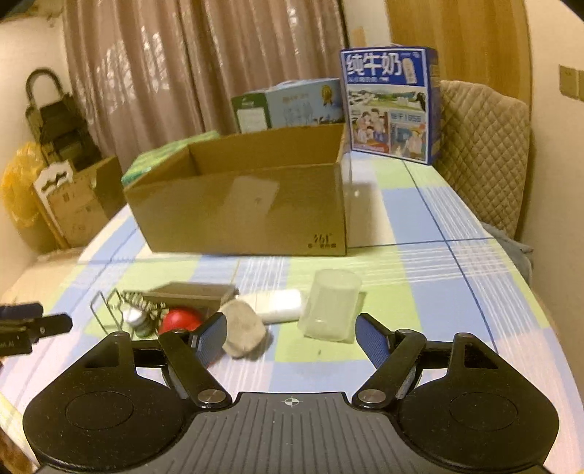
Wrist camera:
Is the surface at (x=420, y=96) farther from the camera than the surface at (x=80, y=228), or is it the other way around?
surface at (x=80, y=228)
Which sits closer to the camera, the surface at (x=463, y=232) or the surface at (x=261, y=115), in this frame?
surface at (x=463, y=232)
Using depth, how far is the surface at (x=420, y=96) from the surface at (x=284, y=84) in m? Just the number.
0.327
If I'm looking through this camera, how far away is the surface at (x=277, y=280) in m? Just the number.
0.345
